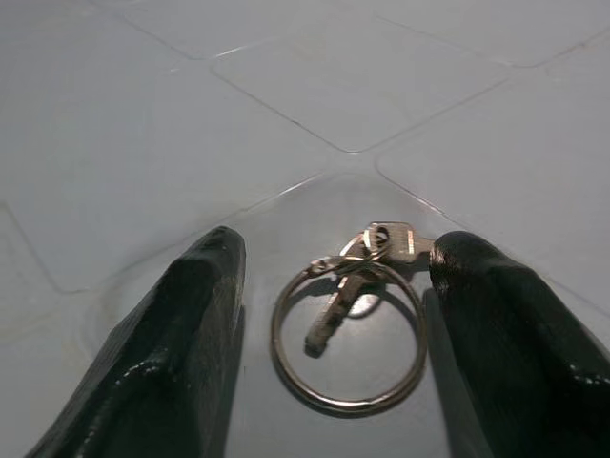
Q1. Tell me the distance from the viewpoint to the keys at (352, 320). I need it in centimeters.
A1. 10.5 cm

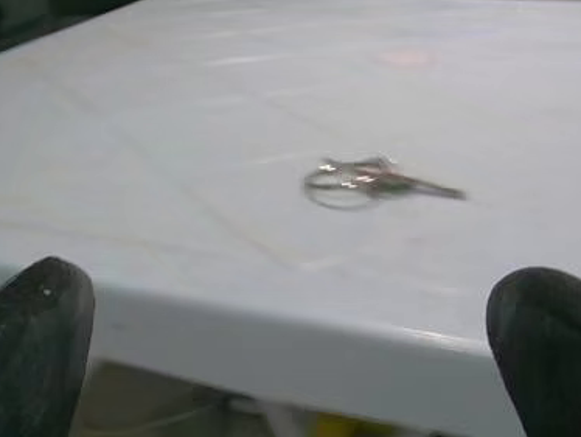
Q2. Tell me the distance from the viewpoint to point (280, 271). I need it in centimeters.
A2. 24.9 cm

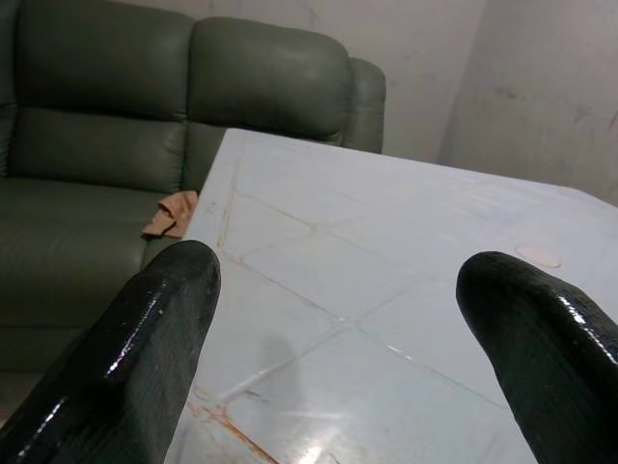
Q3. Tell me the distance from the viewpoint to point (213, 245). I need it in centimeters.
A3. 35.1 cm

